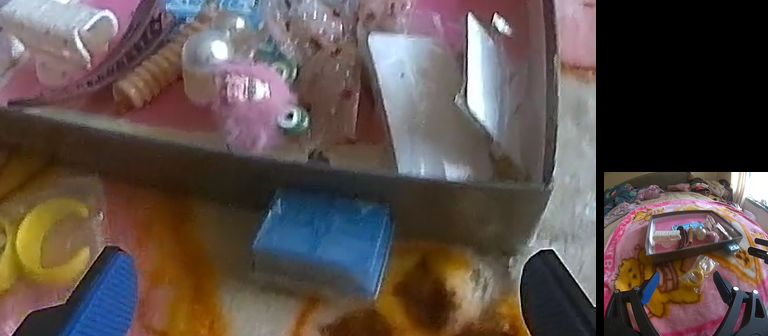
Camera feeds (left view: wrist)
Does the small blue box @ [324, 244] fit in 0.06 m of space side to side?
Yes

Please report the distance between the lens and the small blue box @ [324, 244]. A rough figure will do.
Approximately 0.17 m

